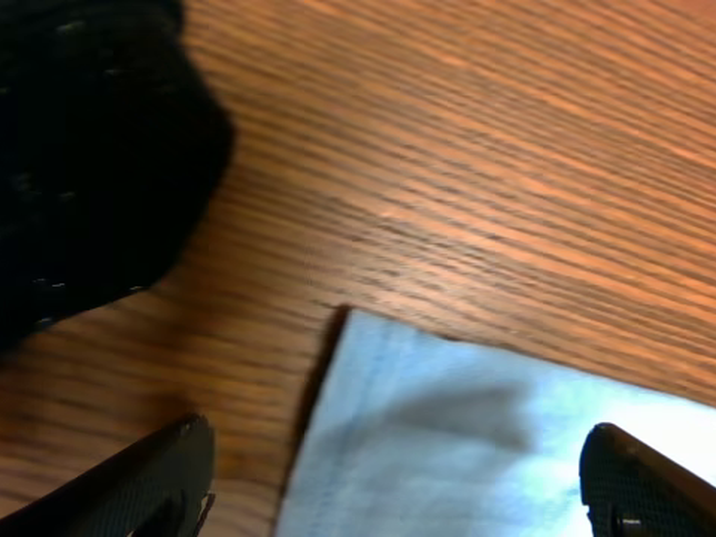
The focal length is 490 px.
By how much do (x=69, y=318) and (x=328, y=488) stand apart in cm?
7.0

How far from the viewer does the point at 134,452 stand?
0.253ft

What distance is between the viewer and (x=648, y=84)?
12.6 centimetres

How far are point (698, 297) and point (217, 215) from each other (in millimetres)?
131

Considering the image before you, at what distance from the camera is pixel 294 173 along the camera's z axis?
0.116 metres

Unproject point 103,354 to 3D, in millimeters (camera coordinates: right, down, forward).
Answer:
(-55, 19, 111)

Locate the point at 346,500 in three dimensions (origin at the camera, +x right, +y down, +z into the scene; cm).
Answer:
(-0.3, 5.6, 11.8)

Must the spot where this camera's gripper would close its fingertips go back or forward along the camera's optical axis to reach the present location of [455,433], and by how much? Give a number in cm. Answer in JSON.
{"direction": "forward", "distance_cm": 2.6}

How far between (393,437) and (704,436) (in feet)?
0.300

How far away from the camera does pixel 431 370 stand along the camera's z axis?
4.70 inches

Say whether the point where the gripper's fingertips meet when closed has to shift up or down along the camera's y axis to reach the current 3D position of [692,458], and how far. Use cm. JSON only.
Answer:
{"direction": "down", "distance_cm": 2.0}

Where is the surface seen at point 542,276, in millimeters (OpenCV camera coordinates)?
(48, 2, 123)

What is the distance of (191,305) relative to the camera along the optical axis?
0.370 feet

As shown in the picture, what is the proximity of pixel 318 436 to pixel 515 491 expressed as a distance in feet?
0.177

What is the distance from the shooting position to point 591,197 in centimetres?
12.5

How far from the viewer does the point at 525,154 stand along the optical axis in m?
0.123

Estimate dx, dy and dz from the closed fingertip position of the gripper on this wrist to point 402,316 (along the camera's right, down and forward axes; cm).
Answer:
(0.3, -2.2, 2.5)

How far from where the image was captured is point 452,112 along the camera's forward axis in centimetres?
12.0

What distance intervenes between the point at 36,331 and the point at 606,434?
4.61 inches

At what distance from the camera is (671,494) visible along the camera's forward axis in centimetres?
6.3

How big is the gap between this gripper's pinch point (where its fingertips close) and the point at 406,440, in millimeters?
26

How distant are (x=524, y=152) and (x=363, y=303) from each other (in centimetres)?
5.7
